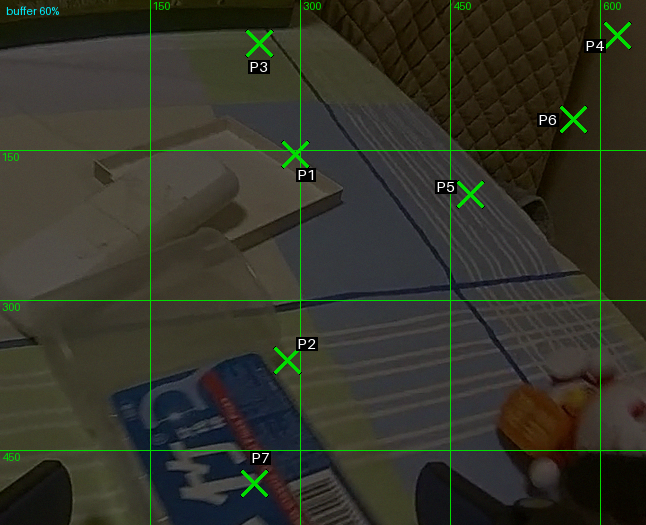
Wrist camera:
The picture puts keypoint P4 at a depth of 76.6 centimetres.
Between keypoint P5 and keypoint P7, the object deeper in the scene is keypoint P5.
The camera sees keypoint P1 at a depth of 34.5 centimetres.
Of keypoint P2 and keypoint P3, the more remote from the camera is keypoint P3.
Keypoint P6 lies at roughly 86.3 centimetres from the camera.
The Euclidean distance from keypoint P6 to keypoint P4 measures 14.8 centimetres.
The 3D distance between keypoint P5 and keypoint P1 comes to 10.1 centimetres.
